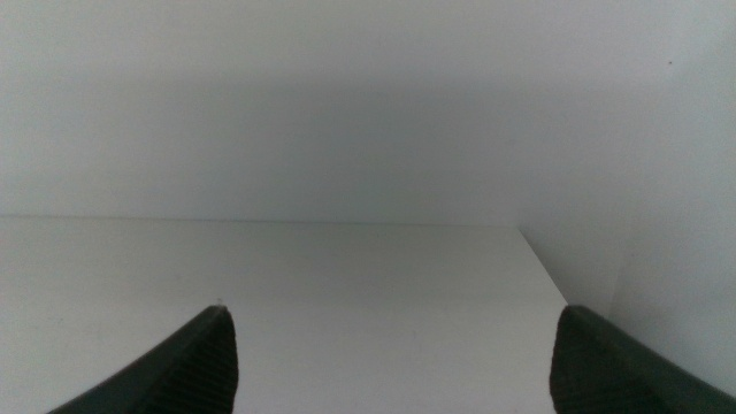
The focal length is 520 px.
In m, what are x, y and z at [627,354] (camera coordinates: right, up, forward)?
(0.045, -0.026, 0.092)

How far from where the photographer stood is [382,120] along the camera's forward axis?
0.62 meters

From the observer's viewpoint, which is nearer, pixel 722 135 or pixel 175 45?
pixel 722 135

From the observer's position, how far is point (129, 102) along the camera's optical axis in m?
0.61

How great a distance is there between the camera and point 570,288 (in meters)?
0.71

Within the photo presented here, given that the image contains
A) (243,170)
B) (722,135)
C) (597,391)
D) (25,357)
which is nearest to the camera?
(597,391)

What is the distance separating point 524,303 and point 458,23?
1.020 feet

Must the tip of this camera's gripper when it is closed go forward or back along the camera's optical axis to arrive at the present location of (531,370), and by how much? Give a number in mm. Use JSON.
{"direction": "forward", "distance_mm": 304}

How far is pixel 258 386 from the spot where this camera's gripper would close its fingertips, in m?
0.30

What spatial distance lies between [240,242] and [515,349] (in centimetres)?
32.7

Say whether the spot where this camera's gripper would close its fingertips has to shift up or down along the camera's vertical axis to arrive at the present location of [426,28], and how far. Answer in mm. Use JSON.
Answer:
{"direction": "up", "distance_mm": 230}

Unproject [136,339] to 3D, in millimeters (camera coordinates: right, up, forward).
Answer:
(-190, -110, 429)

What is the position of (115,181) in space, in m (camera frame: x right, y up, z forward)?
(-0.314, 0.031, 0.651)

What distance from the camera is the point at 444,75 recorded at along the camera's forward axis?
1.977 feet

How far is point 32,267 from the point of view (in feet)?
1.72

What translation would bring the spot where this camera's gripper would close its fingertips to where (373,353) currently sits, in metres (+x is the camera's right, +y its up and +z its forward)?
(-0.003, -0.091, 0.312)

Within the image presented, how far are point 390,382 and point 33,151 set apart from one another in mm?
522

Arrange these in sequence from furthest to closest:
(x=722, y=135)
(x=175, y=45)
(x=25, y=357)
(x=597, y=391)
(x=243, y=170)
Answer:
(x=243, y=170), (x=175, y=45), (x=722, y=135), (x=25, y=357), (x=597, y=391)

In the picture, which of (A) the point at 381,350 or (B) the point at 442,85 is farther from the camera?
(B) the point at 442,85

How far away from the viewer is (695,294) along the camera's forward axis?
1.797 ft

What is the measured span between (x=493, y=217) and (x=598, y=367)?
23.15 inches

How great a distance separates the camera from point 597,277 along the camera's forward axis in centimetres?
70.8

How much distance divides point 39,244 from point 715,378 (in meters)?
0.71

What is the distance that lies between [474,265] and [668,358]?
0.794 ft

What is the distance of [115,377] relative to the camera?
85mm

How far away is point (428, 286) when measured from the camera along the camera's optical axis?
533 millimetres
